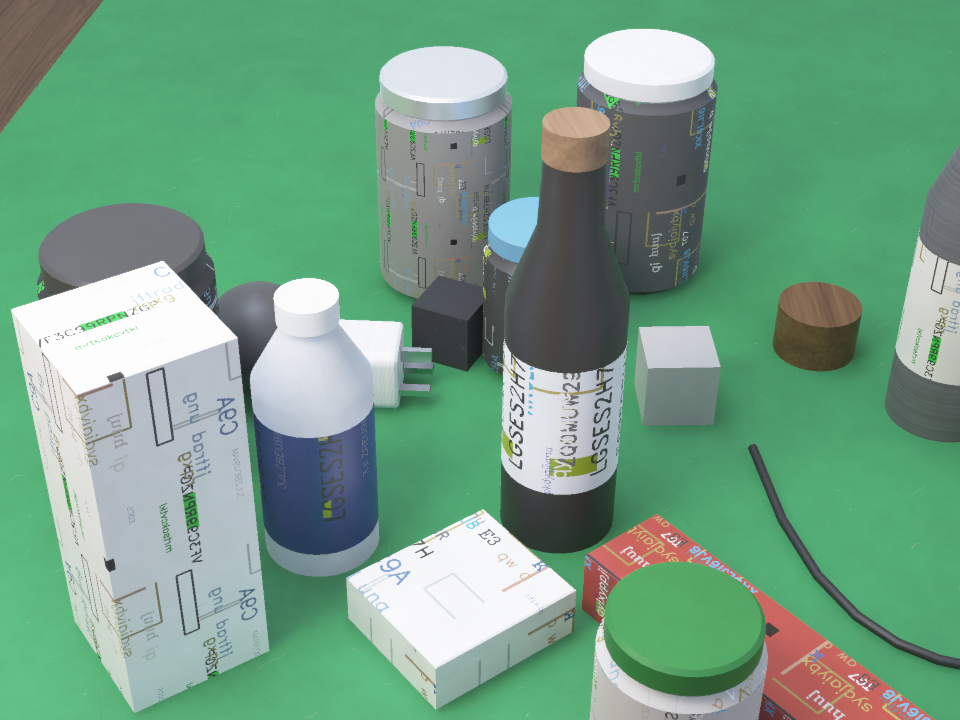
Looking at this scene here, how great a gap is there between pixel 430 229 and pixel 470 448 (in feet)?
0.506

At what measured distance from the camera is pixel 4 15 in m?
2.976

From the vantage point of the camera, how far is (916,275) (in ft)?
2.721

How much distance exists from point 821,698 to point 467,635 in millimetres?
160

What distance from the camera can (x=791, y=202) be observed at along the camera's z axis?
108.4 cm

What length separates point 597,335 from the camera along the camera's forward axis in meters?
0.711

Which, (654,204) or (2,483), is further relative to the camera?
(654,204)

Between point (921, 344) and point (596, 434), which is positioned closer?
point (596, 434)

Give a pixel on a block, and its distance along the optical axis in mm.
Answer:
[676,375], 854 mm

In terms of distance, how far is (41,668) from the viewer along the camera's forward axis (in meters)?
0.720

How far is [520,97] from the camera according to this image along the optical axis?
121.7cm

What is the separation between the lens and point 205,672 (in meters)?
0.711

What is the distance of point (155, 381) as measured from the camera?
61.0 cm

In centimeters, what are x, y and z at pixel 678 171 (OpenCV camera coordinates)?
(12.1, -11.5, 93.1)

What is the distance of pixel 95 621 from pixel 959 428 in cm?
48.0

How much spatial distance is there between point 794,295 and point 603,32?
18.52 inches

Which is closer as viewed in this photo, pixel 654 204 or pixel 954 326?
pixel 954 326

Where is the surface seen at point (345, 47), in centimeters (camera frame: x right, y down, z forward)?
(-11.4, -26.4, 129.1)
